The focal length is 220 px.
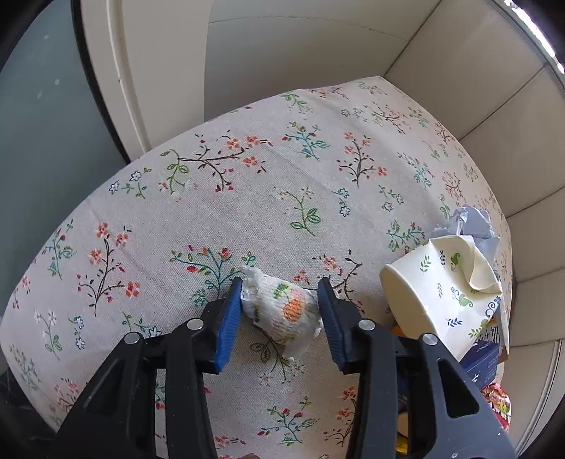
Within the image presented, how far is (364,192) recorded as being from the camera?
6.67 inches

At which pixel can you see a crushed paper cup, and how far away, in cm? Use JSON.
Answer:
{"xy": [445, 293], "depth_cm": 10.3}

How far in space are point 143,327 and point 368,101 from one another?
314 mm

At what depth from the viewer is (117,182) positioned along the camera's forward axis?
4.72 inches

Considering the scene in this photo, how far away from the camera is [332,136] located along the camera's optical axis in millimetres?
181

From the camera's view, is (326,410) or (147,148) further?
(147,148)

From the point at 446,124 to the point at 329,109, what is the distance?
778 mm

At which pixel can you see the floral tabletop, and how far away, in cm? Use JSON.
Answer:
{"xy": [246, 198], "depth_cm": 14.2}

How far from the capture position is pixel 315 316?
0.346ft

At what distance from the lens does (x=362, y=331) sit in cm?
7.1

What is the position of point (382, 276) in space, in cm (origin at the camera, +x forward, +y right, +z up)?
(11.9, 6.0, -2.7)

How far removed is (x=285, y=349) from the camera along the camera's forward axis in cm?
11.0

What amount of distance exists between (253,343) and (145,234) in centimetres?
9.4

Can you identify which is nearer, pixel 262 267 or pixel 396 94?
pixel 262 267

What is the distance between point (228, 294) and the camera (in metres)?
0.100

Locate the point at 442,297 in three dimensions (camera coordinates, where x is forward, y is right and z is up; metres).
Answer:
(0.101, 0.097, -0.040)

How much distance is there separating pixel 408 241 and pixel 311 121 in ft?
0.455

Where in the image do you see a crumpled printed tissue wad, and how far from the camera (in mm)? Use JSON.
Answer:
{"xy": [282, 310], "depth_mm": 103}

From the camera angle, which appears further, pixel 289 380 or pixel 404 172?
pixel 404 172

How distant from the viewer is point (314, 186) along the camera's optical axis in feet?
0.519
